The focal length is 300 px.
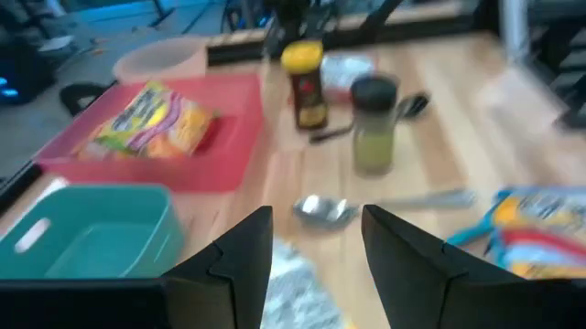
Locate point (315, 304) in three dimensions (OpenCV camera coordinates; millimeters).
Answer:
(15, 102, 219)

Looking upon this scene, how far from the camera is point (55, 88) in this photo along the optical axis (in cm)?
299.6

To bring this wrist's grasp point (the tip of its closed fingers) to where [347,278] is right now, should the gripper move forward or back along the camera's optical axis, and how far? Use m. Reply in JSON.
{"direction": "forward", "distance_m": 0.149}

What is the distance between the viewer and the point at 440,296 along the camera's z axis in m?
0.061

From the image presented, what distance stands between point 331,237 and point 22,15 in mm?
4952

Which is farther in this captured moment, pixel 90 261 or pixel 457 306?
pixel 90 261

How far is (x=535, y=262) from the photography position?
0.664 feet

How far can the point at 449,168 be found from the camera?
13.01 inches

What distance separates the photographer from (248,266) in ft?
0.225

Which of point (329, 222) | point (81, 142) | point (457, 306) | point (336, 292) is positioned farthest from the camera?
point (81, 142)

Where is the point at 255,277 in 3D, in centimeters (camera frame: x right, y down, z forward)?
(-1.0, 2.8, 7.6)

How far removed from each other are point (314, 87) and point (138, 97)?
0.796 ft

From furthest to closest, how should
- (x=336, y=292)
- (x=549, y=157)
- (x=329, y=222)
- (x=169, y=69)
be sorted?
(x=169, y=69)
(x=549, y=157)
(x=329, y=222)
(x=336, y=292)

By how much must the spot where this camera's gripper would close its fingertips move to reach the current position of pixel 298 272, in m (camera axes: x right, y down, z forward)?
(-0.007, 0.065, 0.126)

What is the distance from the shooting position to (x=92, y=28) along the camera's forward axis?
13.939 feet

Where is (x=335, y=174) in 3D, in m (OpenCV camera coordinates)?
(0.048, 0.008, 0.352)

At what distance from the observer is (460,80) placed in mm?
455

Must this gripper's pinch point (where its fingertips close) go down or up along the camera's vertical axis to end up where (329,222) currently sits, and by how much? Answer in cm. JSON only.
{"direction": "down", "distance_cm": 3.5}

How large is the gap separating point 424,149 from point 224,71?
1.420ft

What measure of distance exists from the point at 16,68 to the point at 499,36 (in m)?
3.761

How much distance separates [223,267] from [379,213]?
56 mm

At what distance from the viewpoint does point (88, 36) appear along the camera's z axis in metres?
3.898

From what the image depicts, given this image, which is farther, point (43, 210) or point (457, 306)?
point (43, 210)

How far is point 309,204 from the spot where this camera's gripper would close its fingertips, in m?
0.190

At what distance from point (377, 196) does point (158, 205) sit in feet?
0.749

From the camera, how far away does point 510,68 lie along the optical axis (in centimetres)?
45.8

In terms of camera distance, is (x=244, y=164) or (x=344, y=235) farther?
(x=244, y=164)
